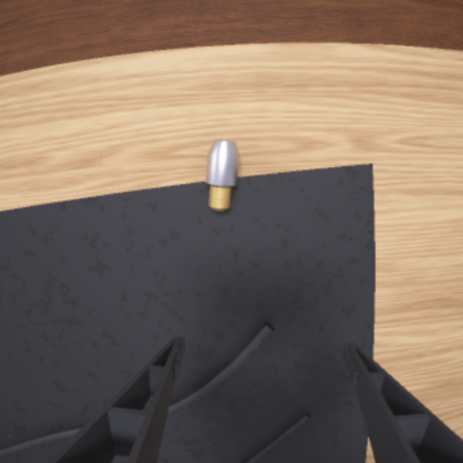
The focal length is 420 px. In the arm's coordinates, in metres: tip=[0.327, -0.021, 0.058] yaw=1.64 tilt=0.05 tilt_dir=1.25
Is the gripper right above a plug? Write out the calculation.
Plug: pixel (221, 172)
Where the gripper would land: (250, 245)
Offset right in the picture ≈ -0.017 m
Offset up in the picture ≈ 0.043 m
Picture right, in the arm's axes = (cos(yaw), sin(yaw)) = (cos(1.64), sin(1.64)) = (-0.069, 0.998)
Picture up, in the arm's axes = (-sin(yaw), cos(yaw)) = (-0.998, -0.069)
Move = offset right * picture right + offset up * picture up = -0.017 * (-0.069, 0.998) + 0.043 * (-0.998, -0.069) = (-0.042, -0.020) m
Goal = tip + move = (0.327, -0.021) + (-0.042, -0.020) = (0.285, -0.041) m
Distance to move = sqrt((-0.042)^2 + (-0.020)^2) = 0.047 m
Lined up (within 0.02 m)? 0.047 >= 0.02, so no
